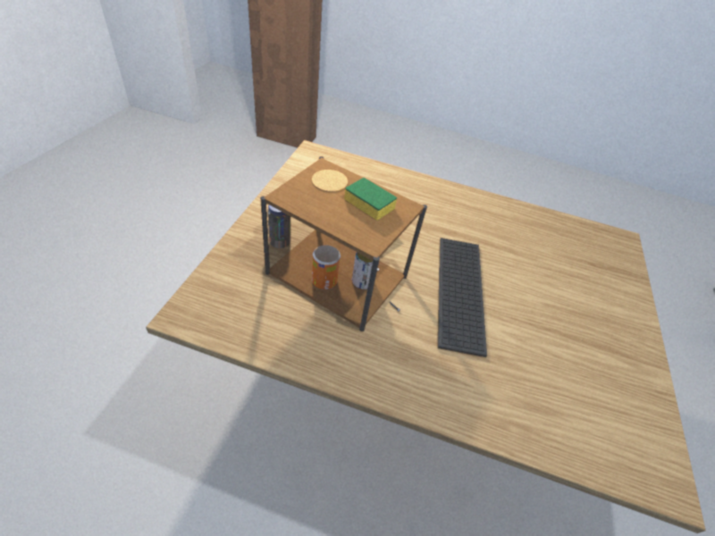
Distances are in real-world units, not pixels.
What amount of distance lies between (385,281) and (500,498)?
3.514ft

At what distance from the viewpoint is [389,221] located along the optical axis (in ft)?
3.396

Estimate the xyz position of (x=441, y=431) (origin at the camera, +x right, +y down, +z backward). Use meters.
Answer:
(0.193, 0.374, -0.973)

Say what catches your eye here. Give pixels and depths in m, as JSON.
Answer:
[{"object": "jar", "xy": [279, 228], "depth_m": 1.250}, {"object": "can", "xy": [325, 267], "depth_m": 1.135}, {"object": "keyboard", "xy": [460, 299], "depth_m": 1.233}, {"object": "coaster", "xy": [330, 180], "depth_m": 1.117}]

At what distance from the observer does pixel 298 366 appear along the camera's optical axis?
1046 millimetres

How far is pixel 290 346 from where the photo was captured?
3.554ft

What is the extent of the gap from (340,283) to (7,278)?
1.916m

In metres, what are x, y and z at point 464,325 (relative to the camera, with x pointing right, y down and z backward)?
(0.293, 0.158, -1.169)

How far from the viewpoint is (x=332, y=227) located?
3.277 ft

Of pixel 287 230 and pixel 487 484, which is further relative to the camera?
pixel 487 484

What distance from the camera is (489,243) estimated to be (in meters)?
1.445

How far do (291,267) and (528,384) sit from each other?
0.714m

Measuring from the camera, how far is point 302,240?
52.46 inches

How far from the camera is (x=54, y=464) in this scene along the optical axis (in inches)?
62.24

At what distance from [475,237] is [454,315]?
38.5cm

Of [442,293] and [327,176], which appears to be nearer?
[327,176]

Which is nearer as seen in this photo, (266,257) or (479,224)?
(266,257)

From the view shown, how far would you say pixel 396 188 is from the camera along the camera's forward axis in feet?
5.249
